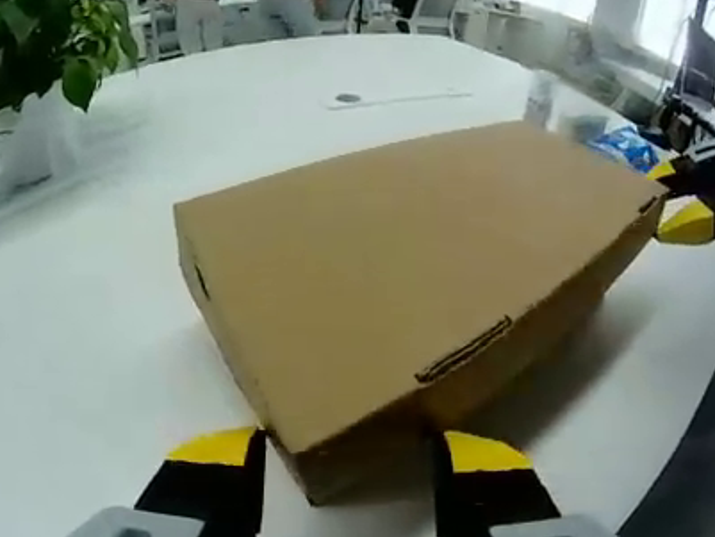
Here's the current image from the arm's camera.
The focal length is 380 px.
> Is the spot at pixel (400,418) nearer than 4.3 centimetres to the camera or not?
No
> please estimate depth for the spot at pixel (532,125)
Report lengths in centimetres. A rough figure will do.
25 centimetres
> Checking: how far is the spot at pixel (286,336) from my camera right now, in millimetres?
109 millimetres
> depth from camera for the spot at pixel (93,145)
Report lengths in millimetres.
443 millimetres
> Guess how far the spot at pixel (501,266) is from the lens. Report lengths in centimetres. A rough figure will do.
13 centimetres
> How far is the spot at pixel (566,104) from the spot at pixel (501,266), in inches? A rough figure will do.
31 inches
